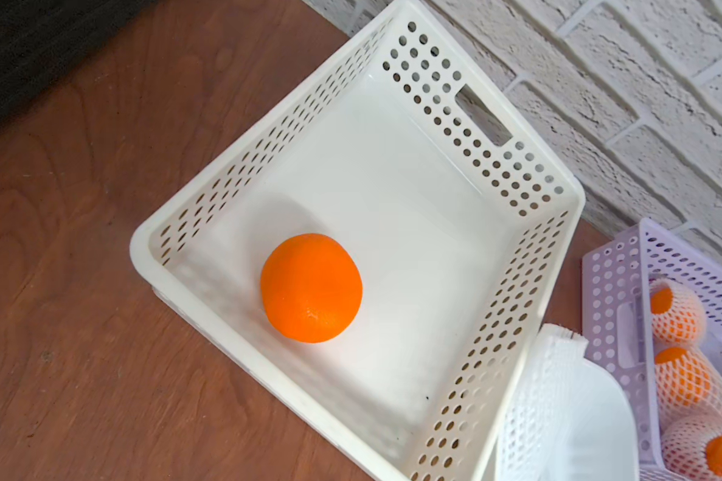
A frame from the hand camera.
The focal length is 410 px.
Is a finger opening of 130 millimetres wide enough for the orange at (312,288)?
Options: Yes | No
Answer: Yes
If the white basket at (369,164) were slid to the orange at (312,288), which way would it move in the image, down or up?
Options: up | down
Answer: down
